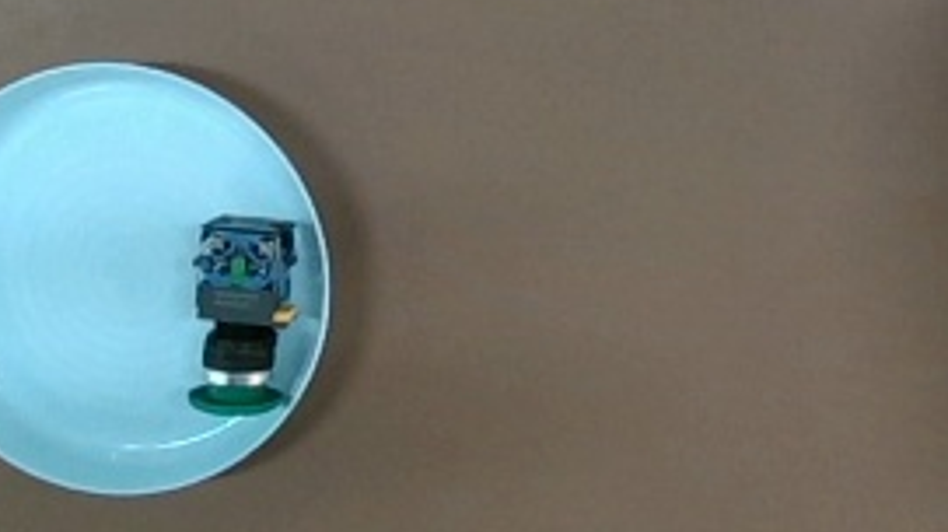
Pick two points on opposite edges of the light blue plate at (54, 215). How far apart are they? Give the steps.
Real span ~ 18.3 cm
Opposite edges: (113, 64), (113, 491)
Span in pixels = 491 - 64 = 427 px
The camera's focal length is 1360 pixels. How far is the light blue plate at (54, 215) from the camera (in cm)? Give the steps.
Depth = focal length * real span / span in pixels = 1360 * 18.3 / 427 = 58.3 cm
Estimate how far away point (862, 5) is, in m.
0.56
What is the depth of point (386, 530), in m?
0.59
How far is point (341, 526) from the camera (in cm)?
59.0
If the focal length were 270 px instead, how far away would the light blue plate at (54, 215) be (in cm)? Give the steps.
Depth = focal length * real span / span in pixels = 270 * 18.3 / 427 = 11.6 cm
